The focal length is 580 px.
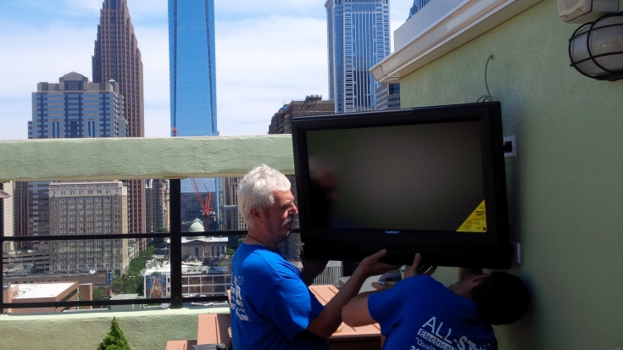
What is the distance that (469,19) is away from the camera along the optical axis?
2336 mm

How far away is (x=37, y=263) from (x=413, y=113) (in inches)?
177

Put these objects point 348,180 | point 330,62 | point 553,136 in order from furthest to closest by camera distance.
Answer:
1. point 330,62
2. point 348,180
3. point 553,136

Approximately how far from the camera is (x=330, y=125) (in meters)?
2.32

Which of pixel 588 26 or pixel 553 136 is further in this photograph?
pixel 553 136

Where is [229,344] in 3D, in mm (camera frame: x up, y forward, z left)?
(-1044, 3554, 508)

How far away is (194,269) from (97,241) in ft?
3.14

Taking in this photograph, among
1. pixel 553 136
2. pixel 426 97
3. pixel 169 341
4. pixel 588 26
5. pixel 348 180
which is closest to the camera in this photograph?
pixel 588 26

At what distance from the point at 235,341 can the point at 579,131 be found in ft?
4.64

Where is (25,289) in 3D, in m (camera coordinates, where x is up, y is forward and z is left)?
(-1.07, 5.24, 2.66)

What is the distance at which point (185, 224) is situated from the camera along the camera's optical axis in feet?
17.6

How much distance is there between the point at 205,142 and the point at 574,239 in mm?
3901

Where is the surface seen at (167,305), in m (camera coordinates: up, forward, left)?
(-1.21, 5.30, 1.34)

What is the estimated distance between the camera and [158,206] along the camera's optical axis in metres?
5.63

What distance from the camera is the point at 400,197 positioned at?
2.18 meters

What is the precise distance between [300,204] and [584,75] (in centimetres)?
118

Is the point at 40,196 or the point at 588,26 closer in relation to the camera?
the point at 588,26

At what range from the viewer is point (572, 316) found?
1818 millimetres

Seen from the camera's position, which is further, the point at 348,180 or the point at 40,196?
the point at 40,196

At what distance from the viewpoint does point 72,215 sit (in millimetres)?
5617

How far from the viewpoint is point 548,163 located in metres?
1.93

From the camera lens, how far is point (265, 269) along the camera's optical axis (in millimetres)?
2013

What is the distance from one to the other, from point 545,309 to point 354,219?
0.74m
